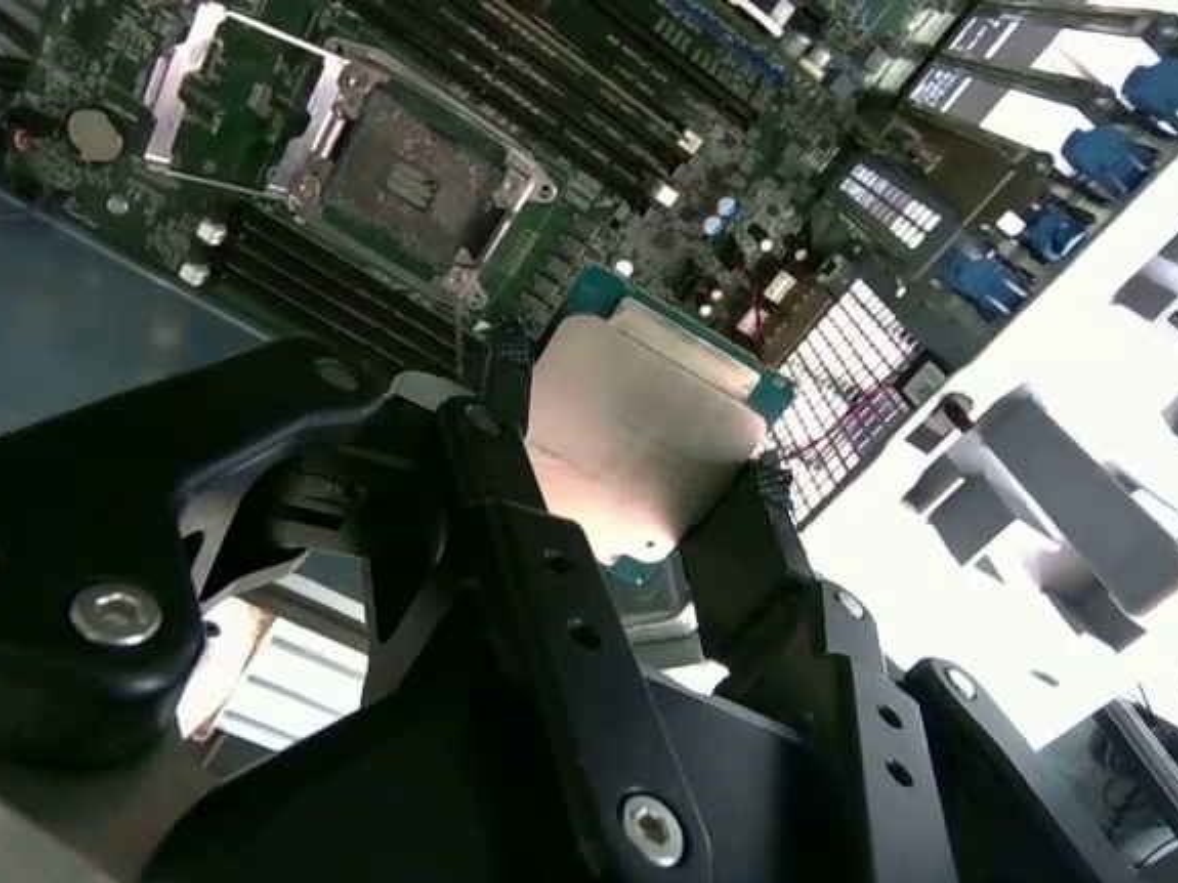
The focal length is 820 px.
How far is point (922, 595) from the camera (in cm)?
48.5
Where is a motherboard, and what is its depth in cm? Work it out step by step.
Location: (384, 179)
Opposite edges: (46, 187), (818, 187)
Size in pixels = 818 - 46 = 772 px
Physical size ~ 31.9 cm
Distance = focal length * physical size / size in pixels = 820 * 31.9 / 772 = 33.9 cm
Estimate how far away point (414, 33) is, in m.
0.302
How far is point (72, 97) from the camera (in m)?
0.314
